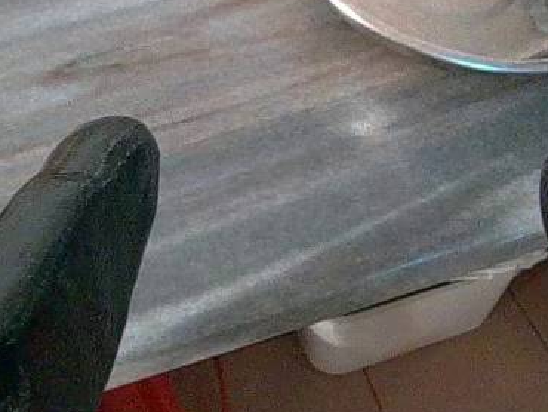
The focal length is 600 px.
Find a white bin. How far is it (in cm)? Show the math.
Pixel: (344, 344)
Opposite edges: (306, 355), (504, 291)
Size in pixels = sqrt((504 - 306)^2 + (355 - 291)^2) = 208 px
Real size: about 27.4 cm
Distance = focal length * real size / size in pixels = 600 * 27.4 / 208 = 79.0 cm
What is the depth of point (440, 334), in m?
0.839
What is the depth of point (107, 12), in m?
0.246
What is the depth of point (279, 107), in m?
0.208
